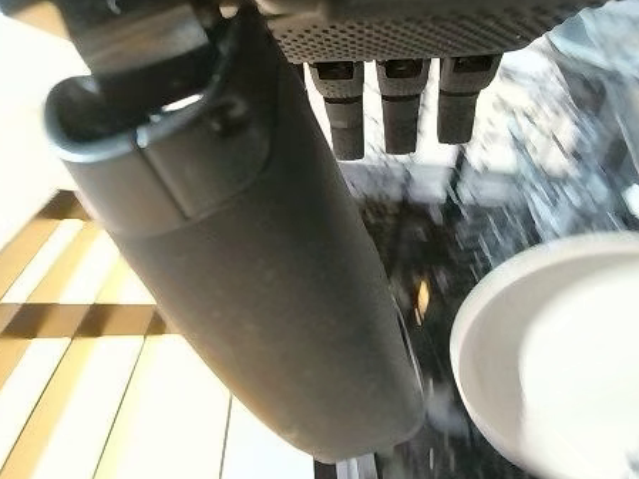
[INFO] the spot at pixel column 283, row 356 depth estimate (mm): 75
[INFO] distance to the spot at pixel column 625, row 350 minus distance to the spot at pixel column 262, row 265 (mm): 196
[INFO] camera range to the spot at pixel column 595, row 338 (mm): 266
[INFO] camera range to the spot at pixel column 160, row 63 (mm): 48
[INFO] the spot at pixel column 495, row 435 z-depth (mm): 291
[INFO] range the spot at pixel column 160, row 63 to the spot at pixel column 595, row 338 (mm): 306
